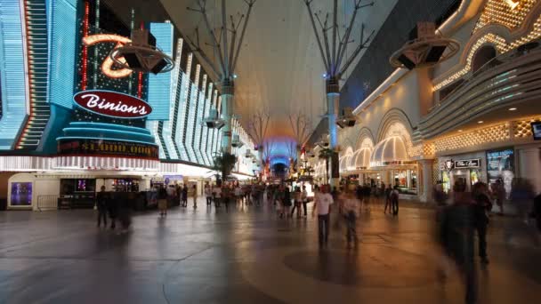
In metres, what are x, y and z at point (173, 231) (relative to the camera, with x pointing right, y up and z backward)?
(-3.27, -2.67, -12.24)

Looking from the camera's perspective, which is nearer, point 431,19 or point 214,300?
point 214,300

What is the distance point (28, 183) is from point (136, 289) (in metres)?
20.1

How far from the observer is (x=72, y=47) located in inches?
886

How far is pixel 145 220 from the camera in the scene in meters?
16.4

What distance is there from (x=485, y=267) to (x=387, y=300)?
10.3ft

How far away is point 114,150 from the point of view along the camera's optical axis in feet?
71.6

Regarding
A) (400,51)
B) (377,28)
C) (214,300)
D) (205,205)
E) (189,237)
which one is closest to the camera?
(214,300)

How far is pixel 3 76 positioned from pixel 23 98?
1.60 metres

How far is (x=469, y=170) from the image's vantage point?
2108 cm

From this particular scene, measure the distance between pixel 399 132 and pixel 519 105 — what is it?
63.2 ft

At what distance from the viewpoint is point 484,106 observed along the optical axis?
1462cm

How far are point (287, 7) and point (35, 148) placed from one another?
2693 centimetres

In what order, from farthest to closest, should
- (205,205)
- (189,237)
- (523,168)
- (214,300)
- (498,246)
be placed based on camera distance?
(205,205)
(523,168)
(189,237)
(498,246)
(214,300)

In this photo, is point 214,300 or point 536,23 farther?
point 536,23

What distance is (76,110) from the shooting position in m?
22.5

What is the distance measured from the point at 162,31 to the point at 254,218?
20.6m

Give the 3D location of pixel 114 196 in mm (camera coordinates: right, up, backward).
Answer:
(-5412, -1557, -12633)

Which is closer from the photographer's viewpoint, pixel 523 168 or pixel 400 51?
pixel 400 51

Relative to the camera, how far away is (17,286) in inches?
233

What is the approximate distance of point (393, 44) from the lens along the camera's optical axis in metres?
31.0

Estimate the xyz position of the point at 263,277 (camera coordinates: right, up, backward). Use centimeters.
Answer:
(-12, -219, -635)

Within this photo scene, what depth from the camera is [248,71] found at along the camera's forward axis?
2100 inches
